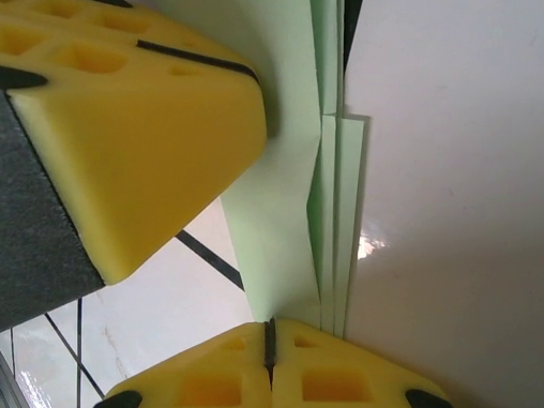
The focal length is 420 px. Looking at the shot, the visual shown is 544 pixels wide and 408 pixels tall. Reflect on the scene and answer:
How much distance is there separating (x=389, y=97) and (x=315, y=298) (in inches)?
1.64

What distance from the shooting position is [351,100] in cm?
7.3

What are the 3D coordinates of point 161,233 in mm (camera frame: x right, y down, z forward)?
(-19, 5, 71)

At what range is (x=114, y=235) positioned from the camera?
6.5 cm

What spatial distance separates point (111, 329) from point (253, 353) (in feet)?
0.345

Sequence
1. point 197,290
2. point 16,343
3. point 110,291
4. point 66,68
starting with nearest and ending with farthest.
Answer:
point 66,68, point 197,290, point 110,291, point 16,343

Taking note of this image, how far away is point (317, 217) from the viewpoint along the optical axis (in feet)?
0.270

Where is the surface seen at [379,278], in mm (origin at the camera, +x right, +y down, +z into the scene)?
(19, 13, 76)

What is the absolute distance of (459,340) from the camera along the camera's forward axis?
0.223 feet

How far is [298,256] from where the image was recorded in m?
0.087

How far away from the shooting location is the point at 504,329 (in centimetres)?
6.3

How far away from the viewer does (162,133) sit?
2.49 inches

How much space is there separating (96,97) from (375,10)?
0.045 meters

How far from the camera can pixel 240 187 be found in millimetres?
95

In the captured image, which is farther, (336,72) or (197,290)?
(197,290)

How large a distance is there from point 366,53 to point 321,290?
45mm

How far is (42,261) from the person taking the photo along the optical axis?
0.066 m

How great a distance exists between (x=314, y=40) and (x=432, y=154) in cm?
2.9

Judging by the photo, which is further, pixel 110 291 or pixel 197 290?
pixel 110 291

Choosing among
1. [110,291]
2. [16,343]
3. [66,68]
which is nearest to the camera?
[66,68]

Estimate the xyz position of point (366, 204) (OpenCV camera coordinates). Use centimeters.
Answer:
(1.7, 0.0, 7.5)
